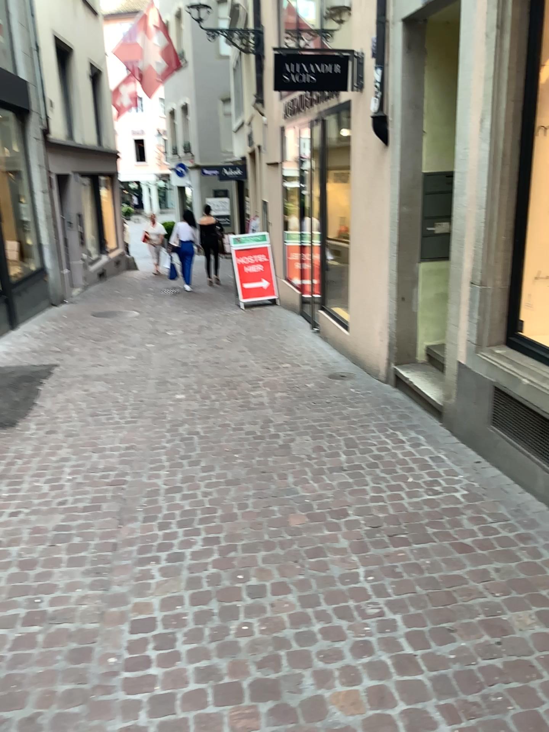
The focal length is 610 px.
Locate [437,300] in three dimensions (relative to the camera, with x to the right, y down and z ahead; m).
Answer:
(1.25, -0.44, 4.62)

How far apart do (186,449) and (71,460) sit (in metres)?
0.73

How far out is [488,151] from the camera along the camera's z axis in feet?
10.9

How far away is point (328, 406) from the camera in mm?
4730

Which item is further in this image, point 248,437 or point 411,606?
point 248,437

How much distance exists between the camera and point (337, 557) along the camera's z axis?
2.70m

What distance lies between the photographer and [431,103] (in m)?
4.76

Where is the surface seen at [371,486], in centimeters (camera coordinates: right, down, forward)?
(55, 71, 338)

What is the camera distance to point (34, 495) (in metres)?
3.46

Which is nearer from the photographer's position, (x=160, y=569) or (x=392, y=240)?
(x=160, y=569)

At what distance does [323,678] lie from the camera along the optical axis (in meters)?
2.01

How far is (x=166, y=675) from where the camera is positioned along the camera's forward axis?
81.1 inches

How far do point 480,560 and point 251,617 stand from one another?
102 centimetres

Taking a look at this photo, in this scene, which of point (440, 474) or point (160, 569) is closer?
point (160, 569)

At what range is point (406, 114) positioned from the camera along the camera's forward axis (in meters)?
4.55

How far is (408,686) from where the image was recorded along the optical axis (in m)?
1.95

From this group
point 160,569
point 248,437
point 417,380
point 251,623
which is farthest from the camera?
point 417,380

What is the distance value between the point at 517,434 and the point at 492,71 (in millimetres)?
1956

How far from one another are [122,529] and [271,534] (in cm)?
75

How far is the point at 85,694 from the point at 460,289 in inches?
114

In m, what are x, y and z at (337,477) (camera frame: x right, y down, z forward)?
(0.37, 0.69, 3.51)

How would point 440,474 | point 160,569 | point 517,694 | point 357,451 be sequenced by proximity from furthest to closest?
point 357,451 > point 440,474 > point 160,569 > point 517,694

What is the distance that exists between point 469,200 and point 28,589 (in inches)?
120
